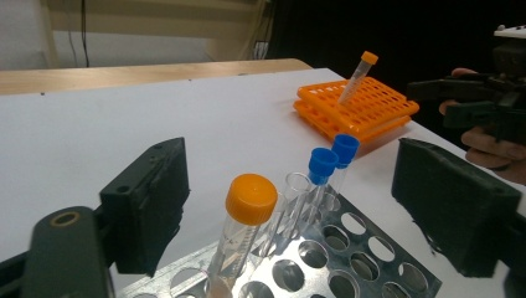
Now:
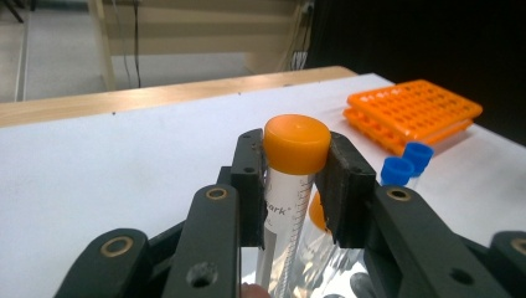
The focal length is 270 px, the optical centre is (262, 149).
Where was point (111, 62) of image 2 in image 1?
[53, 38]
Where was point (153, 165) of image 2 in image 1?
[86, 152]
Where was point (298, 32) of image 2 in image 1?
[261, 22]
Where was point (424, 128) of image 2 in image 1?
[367, 122]
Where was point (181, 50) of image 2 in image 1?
[136, 30]
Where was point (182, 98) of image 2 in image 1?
[128, 82]
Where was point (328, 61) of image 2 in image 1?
[288, 53]
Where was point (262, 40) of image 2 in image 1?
[223, 27]
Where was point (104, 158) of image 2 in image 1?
[27, 143]
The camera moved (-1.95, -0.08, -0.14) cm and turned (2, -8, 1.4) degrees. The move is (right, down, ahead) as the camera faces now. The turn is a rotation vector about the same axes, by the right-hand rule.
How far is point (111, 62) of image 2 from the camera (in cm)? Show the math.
Same point in image 1: (53, 38)
Lens distortion: small
Without the rotation = (53, 38) rotated by (-2, 8, -1.4) degrees = (108, 62)
Parallax in x = 108 - 111 = -3 px, too small to triangulate
Estimated depth ≈ 138.8 cm
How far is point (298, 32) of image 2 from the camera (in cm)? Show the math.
Same point in image 1: (261, 22)
Lens distortion: small
Without the rotation = (261, 22) rotated by (-2, 8, -1.4) degrees = (296, 32)
Parallax in x = 296 - 298 = -2 px, too small to triangulate
Estimated depth ≈ 180.3 cm
